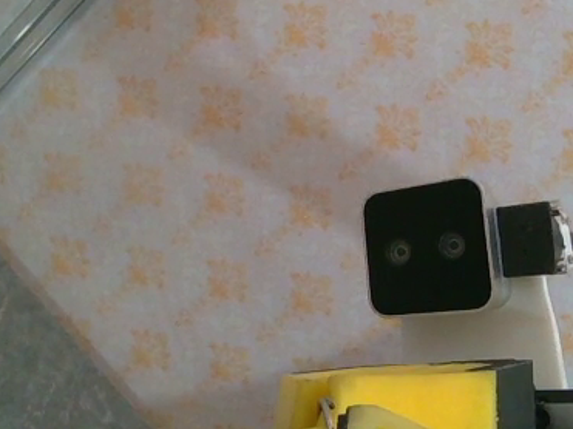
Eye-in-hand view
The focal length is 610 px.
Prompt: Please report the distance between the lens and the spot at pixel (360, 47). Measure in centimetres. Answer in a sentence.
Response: The range from the camera to the spot at pixel (360, 47) is 61.7 cm.

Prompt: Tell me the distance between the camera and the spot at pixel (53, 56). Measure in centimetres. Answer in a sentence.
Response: The camera is separated from the spot at pixel (53, 56) by 69.1 cm.

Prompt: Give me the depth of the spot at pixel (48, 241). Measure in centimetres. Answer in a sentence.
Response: As far as I can tell, the spot at pixel (48, 241) is 71.9 cm from the camera.

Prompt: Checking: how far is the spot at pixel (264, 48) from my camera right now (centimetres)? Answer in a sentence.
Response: The spot at pixel (264, 48) has a depth from the camera of 63.9 cm.

